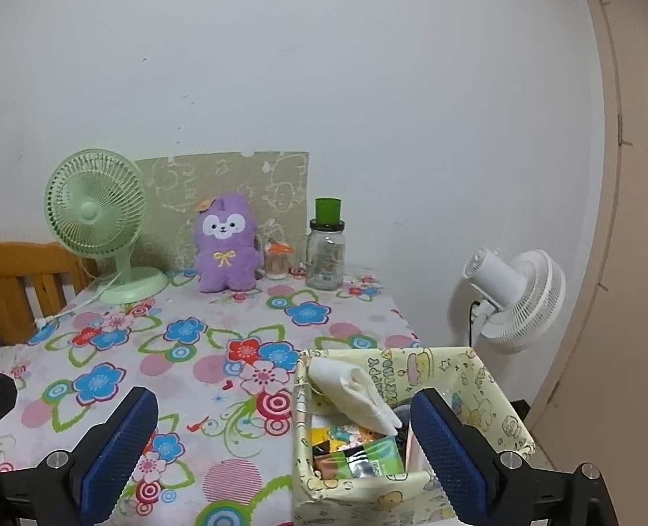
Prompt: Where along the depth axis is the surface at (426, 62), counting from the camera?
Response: 0.695 metres.

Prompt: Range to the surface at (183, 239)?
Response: 0.751 metres.

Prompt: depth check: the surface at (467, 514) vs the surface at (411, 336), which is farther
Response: Probably the surface at (411, 336).

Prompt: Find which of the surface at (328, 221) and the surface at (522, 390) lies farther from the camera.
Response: Farther: the surface at (522, 390)

